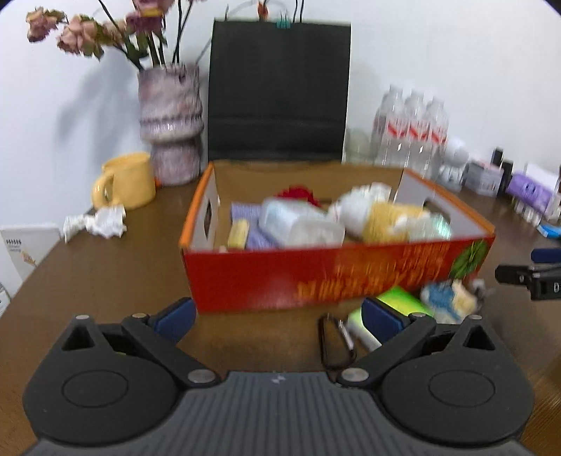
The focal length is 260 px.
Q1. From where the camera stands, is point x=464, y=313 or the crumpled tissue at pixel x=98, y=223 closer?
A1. Point x=464, y=313

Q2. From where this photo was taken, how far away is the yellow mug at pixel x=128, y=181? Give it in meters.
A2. Roughly 0.379 m

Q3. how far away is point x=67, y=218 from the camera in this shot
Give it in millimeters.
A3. Roughly 309 mm

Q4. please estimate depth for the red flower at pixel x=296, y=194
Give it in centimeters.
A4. Roughly 33.2 cm

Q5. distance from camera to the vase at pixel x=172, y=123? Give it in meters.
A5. Roughly 0.422 m

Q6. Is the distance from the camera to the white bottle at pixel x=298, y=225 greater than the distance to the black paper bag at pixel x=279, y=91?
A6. No

